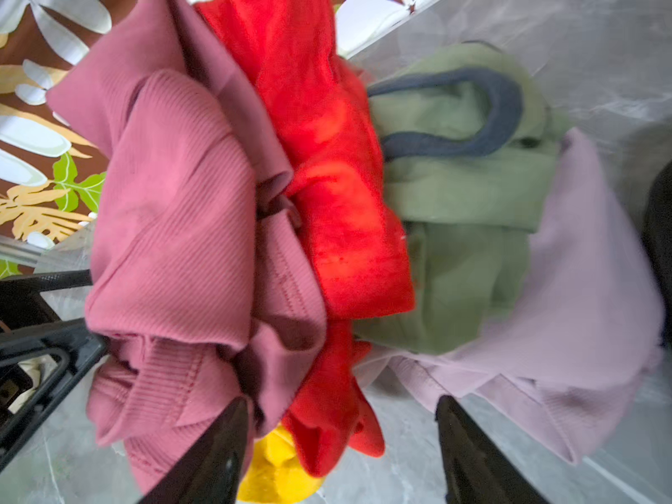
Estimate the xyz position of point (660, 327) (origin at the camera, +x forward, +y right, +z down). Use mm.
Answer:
(142, 166, 36)

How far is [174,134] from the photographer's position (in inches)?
4.45

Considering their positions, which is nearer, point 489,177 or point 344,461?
point 489,177

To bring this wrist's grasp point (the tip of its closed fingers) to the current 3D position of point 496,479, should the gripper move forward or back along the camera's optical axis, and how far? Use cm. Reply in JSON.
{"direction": "back", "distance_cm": 3.5}

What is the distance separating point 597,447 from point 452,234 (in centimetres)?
14.6

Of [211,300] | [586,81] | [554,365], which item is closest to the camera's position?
[211,300]

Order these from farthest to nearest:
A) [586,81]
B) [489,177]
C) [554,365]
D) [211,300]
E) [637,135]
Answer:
1. [586,81]
2. [637,135]
3. [554,365]
4. [489,177]
5. [211,300]

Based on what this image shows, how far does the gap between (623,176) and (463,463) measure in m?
0.231

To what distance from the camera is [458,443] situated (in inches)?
2.86

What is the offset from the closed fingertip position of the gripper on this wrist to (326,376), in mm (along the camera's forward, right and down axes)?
(25, -4, -1)

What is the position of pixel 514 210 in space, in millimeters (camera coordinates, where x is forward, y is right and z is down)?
(124, 79, -17)

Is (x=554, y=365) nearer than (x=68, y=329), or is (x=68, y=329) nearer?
(x=68, y=329)

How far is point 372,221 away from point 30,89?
57.8cm

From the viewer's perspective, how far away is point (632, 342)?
0.140 metres

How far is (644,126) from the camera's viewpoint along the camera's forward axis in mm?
197

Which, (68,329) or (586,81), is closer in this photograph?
(68,329)

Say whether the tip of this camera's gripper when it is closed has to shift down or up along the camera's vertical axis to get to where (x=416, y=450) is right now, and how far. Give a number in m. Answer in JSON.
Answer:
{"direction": "down", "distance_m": 0.080}

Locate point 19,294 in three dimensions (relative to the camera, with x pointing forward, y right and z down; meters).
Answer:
(0.183, -0.202, 0.025)

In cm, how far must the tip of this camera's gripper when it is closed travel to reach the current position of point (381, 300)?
4.3

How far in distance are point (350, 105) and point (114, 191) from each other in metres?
0.111

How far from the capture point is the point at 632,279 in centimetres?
15.1

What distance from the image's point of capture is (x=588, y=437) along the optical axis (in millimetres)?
151

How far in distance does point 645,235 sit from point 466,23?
0.268 metres

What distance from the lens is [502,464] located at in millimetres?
64

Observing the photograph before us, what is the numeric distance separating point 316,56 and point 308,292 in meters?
0.111

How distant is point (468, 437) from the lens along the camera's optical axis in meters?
0.072

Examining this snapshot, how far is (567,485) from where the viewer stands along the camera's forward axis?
15.8cm
